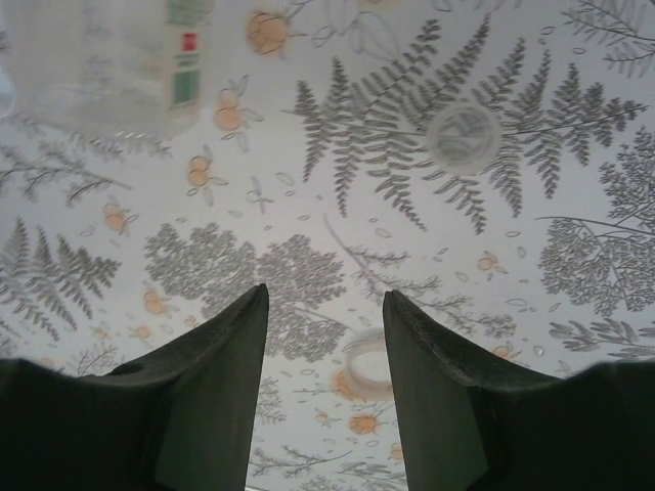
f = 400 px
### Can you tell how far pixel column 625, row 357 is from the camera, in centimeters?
About 23.7 centimeters.

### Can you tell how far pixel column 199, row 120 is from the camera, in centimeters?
About 20.3 centimeters.

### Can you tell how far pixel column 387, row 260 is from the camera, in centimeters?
About 22.6 centimeters.

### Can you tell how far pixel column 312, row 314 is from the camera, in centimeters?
About 24.7 centimeters.

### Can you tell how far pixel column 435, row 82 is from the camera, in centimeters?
About 18.4 centimeters.

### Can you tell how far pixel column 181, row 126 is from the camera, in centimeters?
About 20.6 centimeters.

